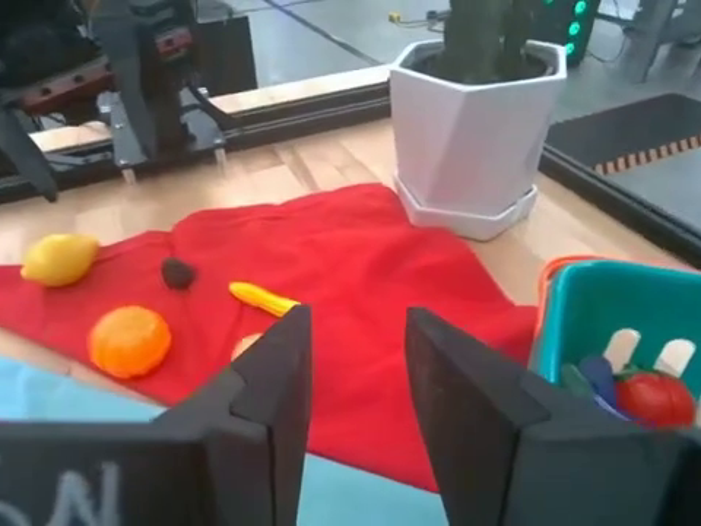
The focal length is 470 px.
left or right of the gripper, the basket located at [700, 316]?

right

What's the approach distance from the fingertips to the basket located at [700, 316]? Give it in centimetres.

13.3

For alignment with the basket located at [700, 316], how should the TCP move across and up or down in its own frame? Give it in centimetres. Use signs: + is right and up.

[20.2, -6.2]

